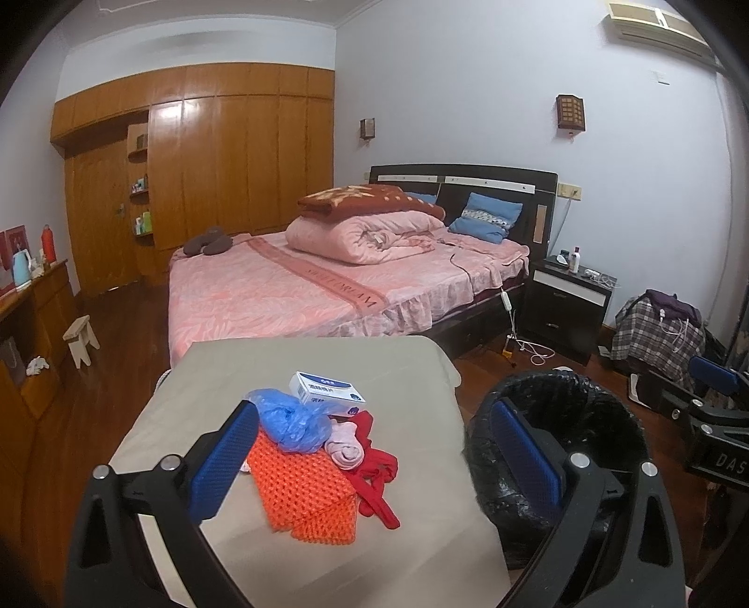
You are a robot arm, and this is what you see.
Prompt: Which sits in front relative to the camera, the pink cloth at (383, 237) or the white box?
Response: white box

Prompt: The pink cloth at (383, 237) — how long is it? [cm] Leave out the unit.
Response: 81.5

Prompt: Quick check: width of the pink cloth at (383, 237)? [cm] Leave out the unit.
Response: 22.6

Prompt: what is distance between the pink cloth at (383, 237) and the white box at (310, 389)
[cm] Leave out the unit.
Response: 108.1

